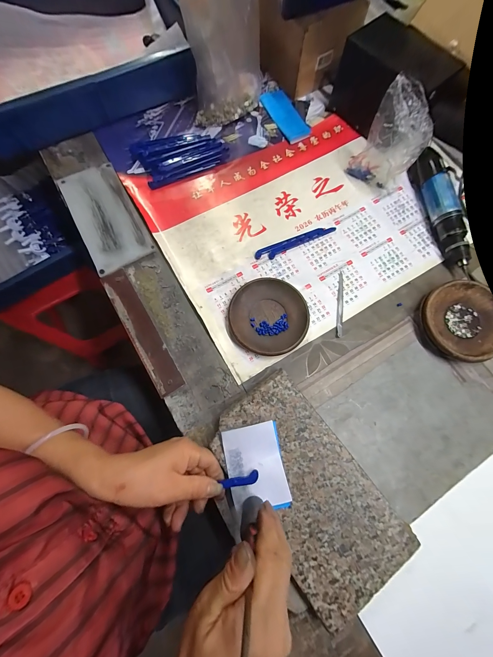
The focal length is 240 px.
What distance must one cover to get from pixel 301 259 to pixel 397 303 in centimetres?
16.2

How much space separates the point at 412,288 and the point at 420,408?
0.18m

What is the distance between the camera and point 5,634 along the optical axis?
0.478 feet

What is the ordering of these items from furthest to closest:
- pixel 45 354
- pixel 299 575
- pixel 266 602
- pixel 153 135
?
pixel 45 354, pixel 153 135, pixel 299 575, pixel 266 602

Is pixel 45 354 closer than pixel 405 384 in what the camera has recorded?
No

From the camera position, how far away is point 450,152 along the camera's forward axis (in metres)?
0.44

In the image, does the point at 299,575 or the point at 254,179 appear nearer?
the point at 299,575

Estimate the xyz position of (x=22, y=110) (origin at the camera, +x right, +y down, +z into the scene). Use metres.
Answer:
(-0.347, -0.339, 0.378)

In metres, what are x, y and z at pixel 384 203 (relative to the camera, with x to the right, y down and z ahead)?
(0.239, -0.215, 0.420)

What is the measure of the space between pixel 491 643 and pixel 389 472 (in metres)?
0.19

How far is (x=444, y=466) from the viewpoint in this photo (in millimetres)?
317

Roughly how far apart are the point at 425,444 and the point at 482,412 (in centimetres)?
9.5

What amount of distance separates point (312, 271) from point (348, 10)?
0.42m

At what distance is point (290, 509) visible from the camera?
279 millimetres

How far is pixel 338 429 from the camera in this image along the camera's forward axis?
32.5 cm

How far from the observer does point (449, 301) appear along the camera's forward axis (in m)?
0.36

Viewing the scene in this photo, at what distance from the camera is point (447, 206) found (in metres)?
0.38

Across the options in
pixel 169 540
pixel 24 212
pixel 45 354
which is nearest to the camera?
pixel 169 540

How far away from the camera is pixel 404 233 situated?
0.41 meters

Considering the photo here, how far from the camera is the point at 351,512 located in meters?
0.28

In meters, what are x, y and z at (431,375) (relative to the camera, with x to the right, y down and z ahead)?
(0.262, 0.066, 0.344)

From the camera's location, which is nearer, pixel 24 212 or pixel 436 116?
pixel 436 116

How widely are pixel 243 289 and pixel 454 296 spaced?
0.31 m
